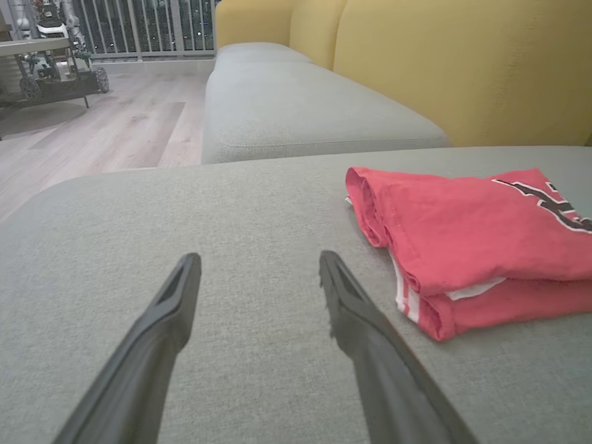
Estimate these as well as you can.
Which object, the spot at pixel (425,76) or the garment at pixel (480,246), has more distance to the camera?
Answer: spot at pixel (425,76)
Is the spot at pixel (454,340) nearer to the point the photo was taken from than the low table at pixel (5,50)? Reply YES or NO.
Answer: YES
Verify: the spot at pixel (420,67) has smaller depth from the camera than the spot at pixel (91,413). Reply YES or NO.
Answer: NO
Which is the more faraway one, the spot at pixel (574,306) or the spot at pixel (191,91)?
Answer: spot at pixel (191,91)
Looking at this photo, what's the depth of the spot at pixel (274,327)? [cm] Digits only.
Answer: 20.7
